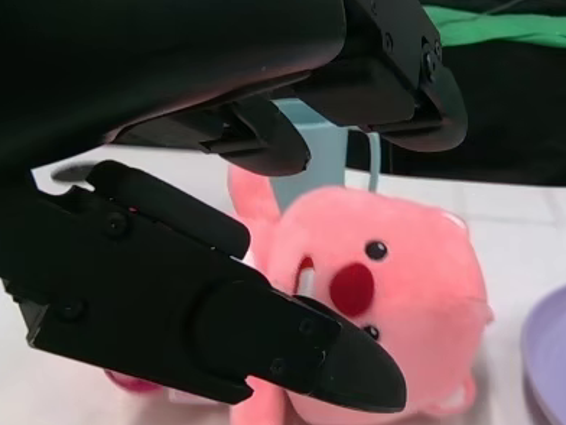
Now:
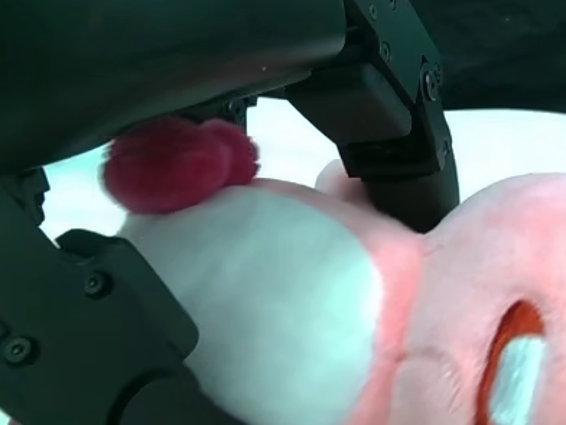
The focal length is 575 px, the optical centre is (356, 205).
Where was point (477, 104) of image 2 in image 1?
out of view
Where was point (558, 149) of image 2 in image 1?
out of view
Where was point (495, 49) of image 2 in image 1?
out of view
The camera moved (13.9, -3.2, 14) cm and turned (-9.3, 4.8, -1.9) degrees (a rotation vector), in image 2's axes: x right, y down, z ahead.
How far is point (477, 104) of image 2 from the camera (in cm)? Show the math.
Same point in image 1: out of view, so can't triangulate
Depth ~ 76.1 cm
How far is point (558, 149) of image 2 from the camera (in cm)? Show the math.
Same point in image 1: out of view, so can't triangulate
Depth ~ 43.9 cm
